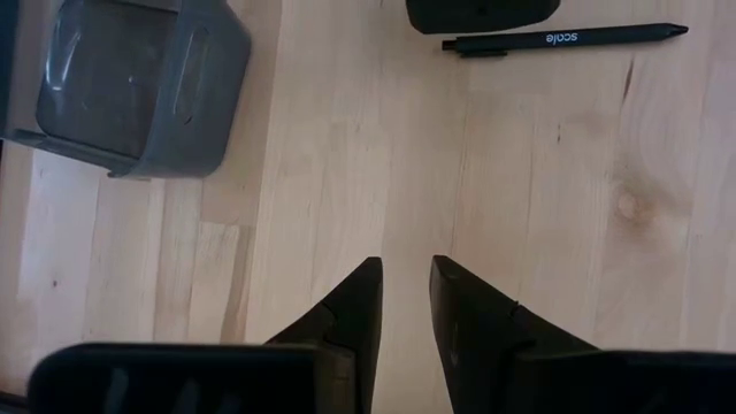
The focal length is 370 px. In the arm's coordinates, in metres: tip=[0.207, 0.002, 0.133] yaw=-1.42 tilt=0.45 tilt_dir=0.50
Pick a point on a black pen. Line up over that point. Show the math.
Black pen: pixel (474, 46)
Where the gripper would land: (422, 254)
Gap right in the image ≈ 0.037 m
Gap up in the image ≈ 0.134 m
Image right, in the arm's axes = (cos(yaw), sin(yaw)) = (cos(-1.42), sin(-1.42)) = (0.150, -0.989)
Image up, in the arm's axes = (-sin(yaw), cos(yaw)) = (0.989, 0.150)
Move = gap right × image right + gap up × image up = 0.037 × (0.150, -0.989) + 0.134 × (0.989, 0.150) = (0.138, -0.016) m
New position = tip + move = (0.207, 0.002) + (0.138, -0.016) = (0.345, -0.014) m
Length of the move = √(0.138² + (-0.016)²) = 0.139 m
Lined up already (within 0.02 m)? 0.139 ≥ 0.02, so no
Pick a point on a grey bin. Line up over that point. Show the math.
Grey bin: pixel (142, 79)
Where the gripper would land: (422, 254)
Gap right in the image ≈ -0.216 m
Gap up in the image ≈ 0.136 m
Image right, in the arm's axes = (cos(yaw), sin(yaw)) = (cos(-1.42), sin(-1.42)) = (0.150, -0.989)
Image up, in the arm's axes = (-sin(yaw), cos(yaw)) = (0.989, 0.150)
Move = gap right × image right + gap up × image up = -0.216 × (0.150, -0.989) + 0.136 × (0.989, 0.150) = (0.102, 0.234) m
New position = tip + move = (0.207, 0.002) + (0.102, 0.234) = (0.309, 0.236) m
Length of the move = √(0.102² + 0.234²) = 0.255 m
Lined up already (within 0.02 m)? 0.255 ≥ 0.02, so no
